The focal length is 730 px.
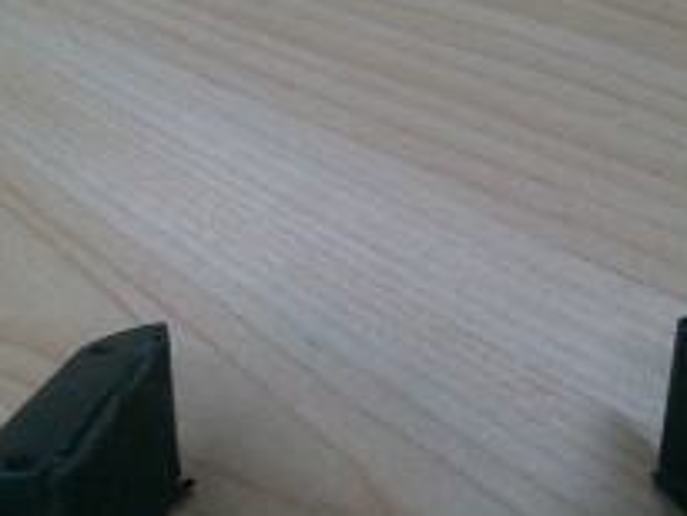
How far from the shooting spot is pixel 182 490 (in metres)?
0.104

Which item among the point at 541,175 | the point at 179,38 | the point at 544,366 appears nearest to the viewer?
the point at 544,366

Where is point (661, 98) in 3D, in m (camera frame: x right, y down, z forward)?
(0.062, -0.031, 0.143)

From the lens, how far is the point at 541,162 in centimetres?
13.5

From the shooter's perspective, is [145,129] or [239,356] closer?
[239,356]

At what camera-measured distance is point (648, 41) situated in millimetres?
152

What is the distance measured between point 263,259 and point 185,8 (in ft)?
0.224

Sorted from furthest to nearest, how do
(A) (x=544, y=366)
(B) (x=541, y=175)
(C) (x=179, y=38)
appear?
(C) (x=179, y=38) → (B) (x=541, y=175) → (A) (x=544, y=366)

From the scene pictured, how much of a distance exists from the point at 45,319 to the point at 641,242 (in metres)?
0.100

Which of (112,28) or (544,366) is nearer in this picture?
(544,366)

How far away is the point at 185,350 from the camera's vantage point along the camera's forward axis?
115mm

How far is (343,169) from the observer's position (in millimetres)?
134

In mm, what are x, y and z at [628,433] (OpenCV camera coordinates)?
(42, 26, 105)

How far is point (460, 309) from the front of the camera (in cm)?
11.7

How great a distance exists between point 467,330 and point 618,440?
0.092 ft

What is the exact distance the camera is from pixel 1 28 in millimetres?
158

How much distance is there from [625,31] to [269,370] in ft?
0.341

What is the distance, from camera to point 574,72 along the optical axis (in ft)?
0.484

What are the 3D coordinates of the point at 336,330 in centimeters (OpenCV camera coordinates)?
(-0.1, 1.2, 11.6)

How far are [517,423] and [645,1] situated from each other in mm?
104

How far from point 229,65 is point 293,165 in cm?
3.0

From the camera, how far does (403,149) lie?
137 millimetres

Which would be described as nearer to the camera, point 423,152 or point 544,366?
point 544,366
